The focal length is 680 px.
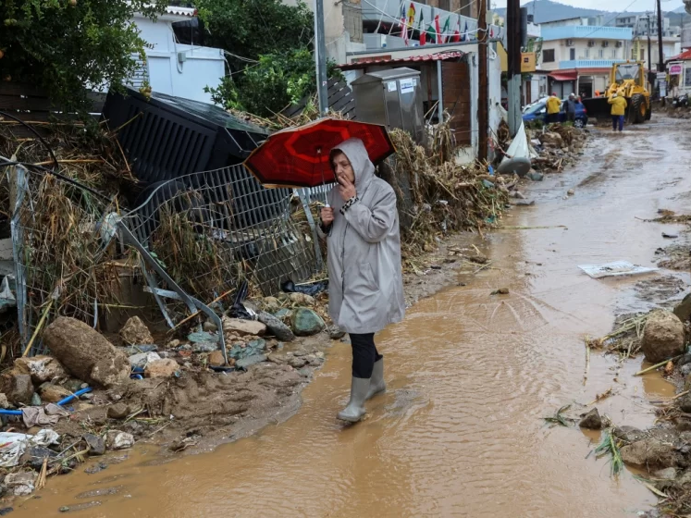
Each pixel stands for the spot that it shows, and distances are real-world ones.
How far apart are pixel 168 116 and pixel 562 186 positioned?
380 inches

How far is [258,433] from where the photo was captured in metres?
4.12

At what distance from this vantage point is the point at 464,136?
14601 mm

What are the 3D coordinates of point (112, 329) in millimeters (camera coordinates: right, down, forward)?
(-1824, 554, 5364)

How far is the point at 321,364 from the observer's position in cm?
522

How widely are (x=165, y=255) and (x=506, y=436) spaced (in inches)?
122

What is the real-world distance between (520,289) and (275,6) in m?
10.8

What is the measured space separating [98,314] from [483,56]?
36.5 ft

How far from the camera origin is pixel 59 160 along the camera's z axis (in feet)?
21.0

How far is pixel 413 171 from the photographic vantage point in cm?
901

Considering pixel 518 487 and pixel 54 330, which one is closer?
pixel 518 487

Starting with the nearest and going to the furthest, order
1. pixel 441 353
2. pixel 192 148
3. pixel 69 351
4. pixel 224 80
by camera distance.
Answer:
pixel 69 351 → pixel 441 353 → pixel 192 148 → pixel 224 80

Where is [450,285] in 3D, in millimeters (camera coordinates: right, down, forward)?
(1142, 285, 7369)

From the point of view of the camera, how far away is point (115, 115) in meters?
7.33

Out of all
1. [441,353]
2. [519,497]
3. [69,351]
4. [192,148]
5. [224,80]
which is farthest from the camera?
[224,80]

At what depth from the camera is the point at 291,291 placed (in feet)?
21.5

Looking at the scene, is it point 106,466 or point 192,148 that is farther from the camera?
point 192,148

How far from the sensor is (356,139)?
4.07 meters

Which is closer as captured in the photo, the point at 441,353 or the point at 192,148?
the point at 441,353

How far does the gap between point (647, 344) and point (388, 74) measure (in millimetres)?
7447

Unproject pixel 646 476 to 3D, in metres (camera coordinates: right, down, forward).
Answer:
(1.50, 1.09, 3.39)

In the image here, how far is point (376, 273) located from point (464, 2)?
2980 cm

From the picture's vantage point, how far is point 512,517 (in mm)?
3141
